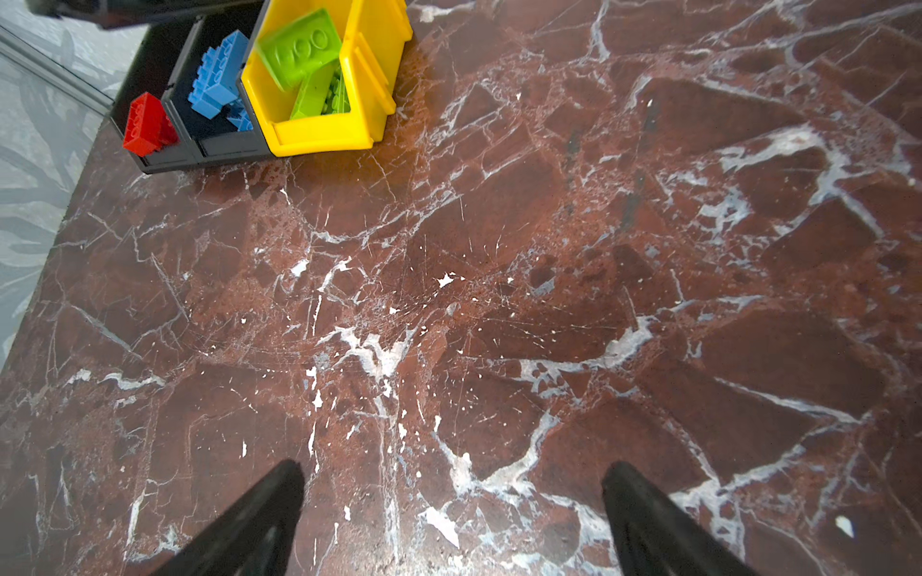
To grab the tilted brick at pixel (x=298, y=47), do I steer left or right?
left
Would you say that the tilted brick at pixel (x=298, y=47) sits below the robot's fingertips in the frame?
no
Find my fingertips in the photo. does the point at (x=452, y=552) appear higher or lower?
lower
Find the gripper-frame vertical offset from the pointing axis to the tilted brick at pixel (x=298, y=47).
up by 14.1 cm
